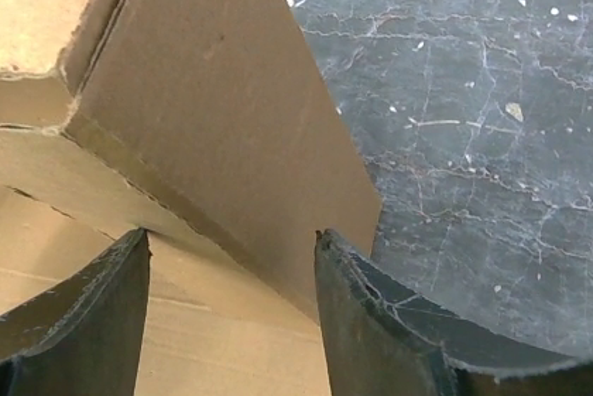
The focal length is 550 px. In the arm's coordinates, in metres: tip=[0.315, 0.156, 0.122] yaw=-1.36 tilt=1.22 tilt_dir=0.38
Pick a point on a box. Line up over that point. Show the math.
Box: pixel (50, 58)
Going straight down, the gripper lands at: (230, 242)
Gap right in the image ≈ 0.009 m (measured parallel to the ground, though from here the point appears left of the landing spot)
Gap up in the image ≈ 0.012 m
Image right, in the arm's axes = (cos(yaw), sin(yaw)) = (cos(-1.36), sin(-1.36)) = (0.209, -0.978)
Image up, in the arm's axes = (-sin(yaw), cos(yaw)) = (0.978, 0.209)
Move = gap right * image right + gap up * image up = 0.009 * (0.209, -0.978) + 0.012 * (0.978, 0.209) = (0.014, -0.006) m
New position = tip + move = (0.315, 0.156) + (0.014, -0.006) = (0.329, 0.150) m
Length of the move = sqrt(0.014^2 + (-0.006)^2) = 0.015 m
Lined up to begin with (within 0.02 m)? 0.015 < 0.02, so yes
